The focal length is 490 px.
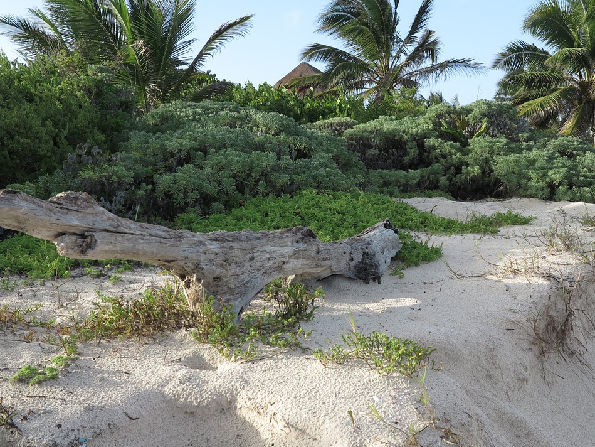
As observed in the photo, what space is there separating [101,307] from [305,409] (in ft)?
5.78

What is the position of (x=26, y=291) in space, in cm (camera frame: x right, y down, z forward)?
(-223, 55, 411)

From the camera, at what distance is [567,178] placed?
864cm

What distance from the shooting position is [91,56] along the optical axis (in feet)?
49.0

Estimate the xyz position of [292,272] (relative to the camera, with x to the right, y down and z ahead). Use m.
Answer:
(-0.04, 0.38, 3.91)

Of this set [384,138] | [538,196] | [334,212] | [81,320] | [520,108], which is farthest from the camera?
[520,108]

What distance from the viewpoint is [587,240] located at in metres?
5.47

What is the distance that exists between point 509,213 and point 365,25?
16.2 meters

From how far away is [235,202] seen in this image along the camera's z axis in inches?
261

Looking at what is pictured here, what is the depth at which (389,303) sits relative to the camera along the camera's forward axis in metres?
4.01

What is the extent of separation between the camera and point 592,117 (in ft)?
65.0

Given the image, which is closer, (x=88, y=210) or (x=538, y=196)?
(x=88, y=210)

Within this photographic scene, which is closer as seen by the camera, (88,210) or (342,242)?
(88,210)

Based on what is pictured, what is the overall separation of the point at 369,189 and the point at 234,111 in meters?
3.23

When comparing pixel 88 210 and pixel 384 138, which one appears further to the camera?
pixel 384 138

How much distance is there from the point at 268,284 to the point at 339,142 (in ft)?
19.6

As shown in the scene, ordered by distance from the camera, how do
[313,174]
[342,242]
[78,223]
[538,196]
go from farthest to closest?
[538,196]
[313,174]
[342,242]
[78,223]

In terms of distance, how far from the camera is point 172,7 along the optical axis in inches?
578

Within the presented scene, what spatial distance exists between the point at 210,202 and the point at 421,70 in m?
17.9

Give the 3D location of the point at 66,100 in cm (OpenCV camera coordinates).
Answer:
(-361, -192, 764)

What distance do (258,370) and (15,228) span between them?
5.04 feet

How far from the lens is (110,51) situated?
14788mm

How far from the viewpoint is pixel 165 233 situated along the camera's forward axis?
3240 millimetres
